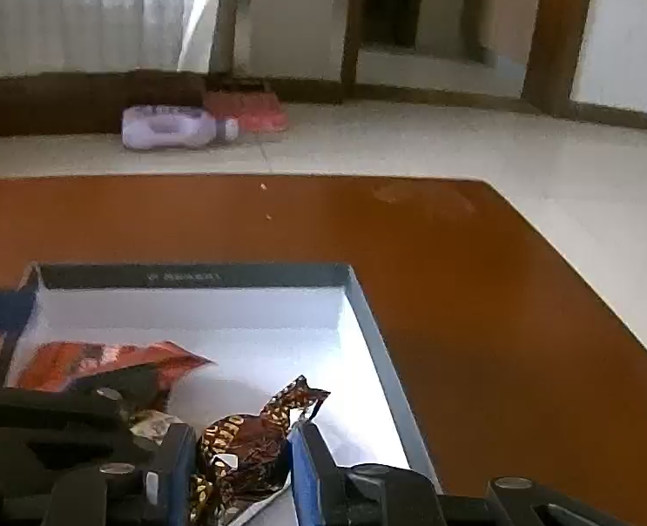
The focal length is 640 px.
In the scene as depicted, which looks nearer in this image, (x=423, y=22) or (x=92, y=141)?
(x=92, y=141)

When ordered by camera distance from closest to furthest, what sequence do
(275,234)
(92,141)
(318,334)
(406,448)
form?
1. (406,448)
2. (318,334)
3. (275,234)
4. (92,141)

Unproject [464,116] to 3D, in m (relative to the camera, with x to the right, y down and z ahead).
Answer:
(0.609, -0.622, 2.699)

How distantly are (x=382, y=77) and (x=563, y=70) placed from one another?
2.853 ft

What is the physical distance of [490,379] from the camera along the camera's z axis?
373 millimetres

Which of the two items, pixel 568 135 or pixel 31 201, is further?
pixel 568 135

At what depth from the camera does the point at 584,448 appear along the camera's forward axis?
12.93 inches

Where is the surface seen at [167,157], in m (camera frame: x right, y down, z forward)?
(-0.461, -0.319, 1.898)

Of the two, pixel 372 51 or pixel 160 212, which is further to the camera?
pixel 372 51

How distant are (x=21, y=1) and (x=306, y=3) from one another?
1.09 m

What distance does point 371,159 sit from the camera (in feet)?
6.83

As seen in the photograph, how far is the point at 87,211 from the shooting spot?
1.625ft

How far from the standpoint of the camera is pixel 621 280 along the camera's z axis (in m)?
1.64

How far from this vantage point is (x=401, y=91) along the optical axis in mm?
2781

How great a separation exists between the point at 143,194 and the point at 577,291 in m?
0.36

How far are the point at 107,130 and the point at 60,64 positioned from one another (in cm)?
27.3

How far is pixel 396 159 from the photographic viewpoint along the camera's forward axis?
6.912 ft

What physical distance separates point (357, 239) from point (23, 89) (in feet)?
5.78

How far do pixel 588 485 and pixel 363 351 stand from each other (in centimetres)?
13.9

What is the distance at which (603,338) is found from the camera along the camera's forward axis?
0.43m

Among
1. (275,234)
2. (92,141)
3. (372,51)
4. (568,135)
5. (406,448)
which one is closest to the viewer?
(406,448)

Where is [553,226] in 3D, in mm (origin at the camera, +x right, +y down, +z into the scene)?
(685, -109, 1859)

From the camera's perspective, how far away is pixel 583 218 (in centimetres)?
195.4
